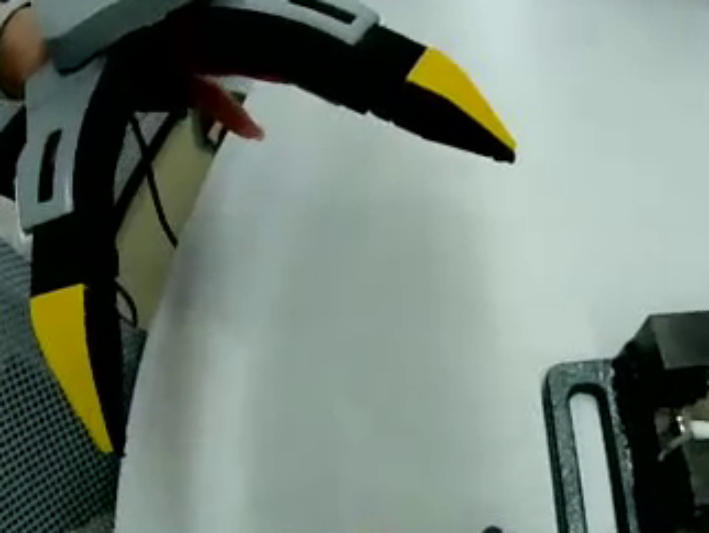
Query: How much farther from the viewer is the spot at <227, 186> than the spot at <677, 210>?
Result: 8.2 cm
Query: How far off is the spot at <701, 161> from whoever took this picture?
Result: 20.9 cm
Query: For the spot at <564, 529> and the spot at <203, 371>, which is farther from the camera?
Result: the spot at <203, 371>
